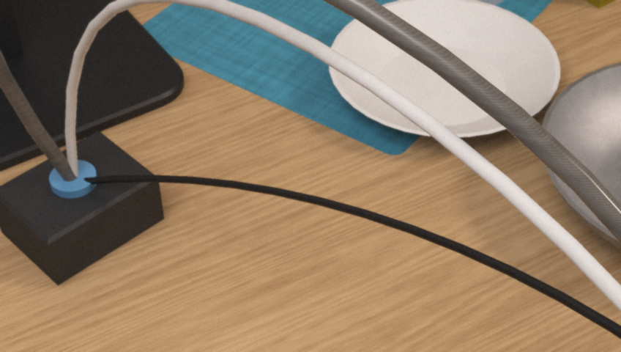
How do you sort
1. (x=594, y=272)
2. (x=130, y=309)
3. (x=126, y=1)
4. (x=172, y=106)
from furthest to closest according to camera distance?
(x=172, y=106)
(x=130, y=309)
(x=126, y=1)
(x=594, y=272)

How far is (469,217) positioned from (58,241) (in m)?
0.23

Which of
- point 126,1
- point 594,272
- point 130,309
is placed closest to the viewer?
point 594,272

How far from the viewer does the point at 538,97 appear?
708 millimetres

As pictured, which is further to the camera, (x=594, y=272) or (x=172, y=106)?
(x=172, y=106)

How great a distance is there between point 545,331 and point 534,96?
17.5 cm

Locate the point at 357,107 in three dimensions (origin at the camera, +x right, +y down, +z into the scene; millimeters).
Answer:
(29, -42, 698)

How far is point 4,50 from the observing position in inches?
29.62

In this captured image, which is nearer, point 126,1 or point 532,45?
point 126,1

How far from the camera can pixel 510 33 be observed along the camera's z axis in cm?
76.2

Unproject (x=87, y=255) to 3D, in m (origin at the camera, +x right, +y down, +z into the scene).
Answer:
(-0.123, 0.044, 0.628)

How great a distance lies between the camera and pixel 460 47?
77.1 cm

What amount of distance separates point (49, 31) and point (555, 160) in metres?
0.51

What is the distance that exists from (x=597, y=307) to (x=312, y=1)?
12.88 inches

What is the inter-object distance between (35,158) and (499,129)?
0.929 feet

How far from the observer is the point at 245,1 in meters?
0.82

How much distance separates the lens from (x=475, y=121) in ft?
2.35

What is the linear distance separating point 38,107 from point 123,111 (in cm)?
5.4

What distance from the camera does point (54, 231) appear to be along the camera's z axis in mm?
605

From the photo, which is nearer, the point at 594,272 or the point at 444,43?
the point at 594,272

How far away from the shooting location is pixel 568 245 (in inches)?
13.31

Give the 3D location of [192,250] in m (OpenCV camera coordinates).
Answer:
(-0.066, 0.042, 0.644)

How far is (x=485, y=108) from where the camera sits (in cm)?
35.1
